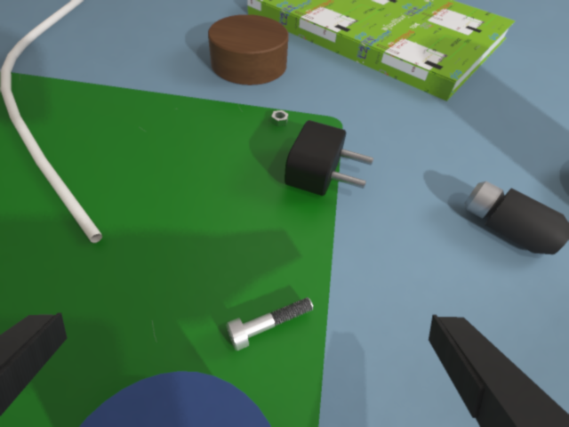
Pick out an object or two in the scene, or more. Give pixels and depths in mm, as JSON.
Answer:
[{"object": "nut", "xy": [279, 118], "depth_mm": 233}, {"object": "cylinder", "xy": [248, 49], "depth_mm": 246}, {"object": "bolt", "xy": [265, 322], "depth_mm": 145}, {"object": "book", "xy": [397, 36], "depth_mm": 290}, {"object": "plug", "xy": [320, 159], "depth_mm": 183}]

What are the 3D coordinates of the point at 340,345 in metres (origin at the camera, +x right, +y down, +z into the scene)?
(0.023, 0.054, 0.150)

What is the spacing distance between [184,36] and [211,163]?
0.153m

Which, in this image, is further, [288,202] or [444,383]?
[288,202]

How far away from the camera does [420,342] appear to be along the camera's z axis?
0.153 metres

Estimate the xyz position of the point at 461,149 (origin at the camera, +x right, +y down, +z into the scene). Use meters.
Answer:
(0.112, -0.040, 0.232)

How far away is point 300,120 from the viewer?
0.790ft

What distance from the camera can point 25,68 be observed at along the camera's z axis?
0.857 ft

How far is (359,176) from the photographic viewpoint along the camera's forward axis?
21.2 cm

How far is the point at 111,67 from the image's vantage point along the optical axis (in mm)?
269

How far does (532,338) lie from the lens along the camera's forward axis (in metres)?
0.157

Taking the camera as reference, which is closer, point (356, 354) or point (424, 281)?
point (356, 354)

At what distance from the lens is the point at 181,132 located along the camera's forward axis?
22.7cm

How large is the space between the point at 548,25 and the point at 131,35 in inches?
15.18

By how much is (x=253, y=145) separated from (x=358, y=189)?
0.069 metres

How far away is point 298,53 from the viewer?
296mm

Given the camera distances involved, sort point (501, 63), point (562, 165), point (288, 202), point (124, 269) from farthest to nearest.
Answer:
point (501, 63) → point (562, 165) → point (288, 202) → point (124, 269)

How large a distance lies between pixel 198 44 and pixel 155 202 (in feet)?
0.546
